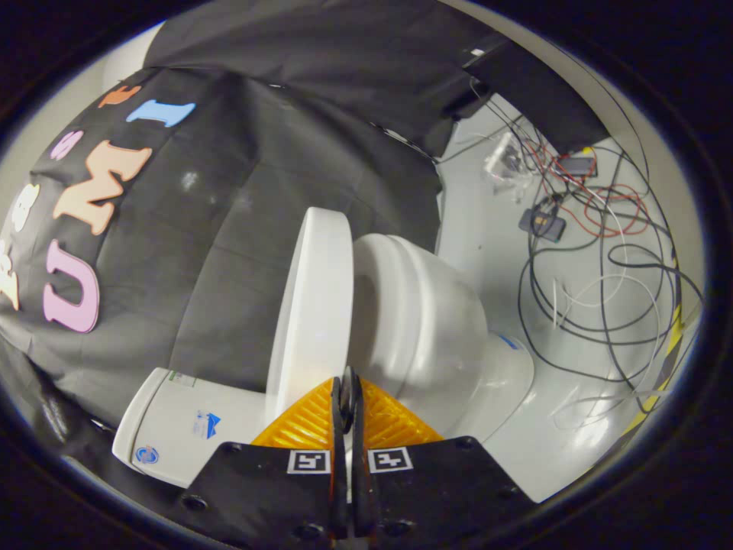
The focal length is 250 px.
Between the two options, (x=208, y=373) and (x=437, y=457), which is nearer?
(x=437, y=457)

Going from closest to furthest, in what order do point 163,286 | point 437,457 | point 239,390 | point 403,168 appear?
point 437,457 < point 239,390 < point 163,286 < point 403,168

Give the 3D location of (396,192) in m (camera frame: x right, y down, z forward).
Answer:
(0.110, -0.332, 0.838)

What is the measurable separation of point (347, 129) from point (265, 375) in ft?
3.17

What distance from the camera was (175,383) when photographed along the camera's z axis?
35.3cm

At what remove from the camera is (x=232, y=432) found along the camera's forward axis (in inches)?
11.91

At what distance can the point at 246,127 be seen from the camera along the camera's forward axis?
59.7cm

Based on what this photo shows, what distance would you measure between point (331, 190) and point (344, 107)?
1.307 feet

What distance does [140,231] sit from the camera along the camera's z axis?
46.0 centimetres

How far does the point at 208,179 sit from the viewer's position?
21.77 inches

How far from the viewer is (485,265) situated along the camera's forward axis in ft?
1.66

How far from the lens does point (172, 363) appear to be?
494 millimetres

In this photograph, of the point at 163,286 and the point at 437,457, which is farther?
the point at 163,286

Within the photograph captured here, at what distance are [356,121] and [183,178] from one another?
2.048ft

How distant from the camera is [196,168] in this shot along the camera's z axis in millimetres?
532

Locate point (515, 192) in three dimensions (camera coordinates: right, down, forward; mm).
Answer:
(338, -215, 465)

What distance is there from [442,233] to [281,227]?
0.46 meters
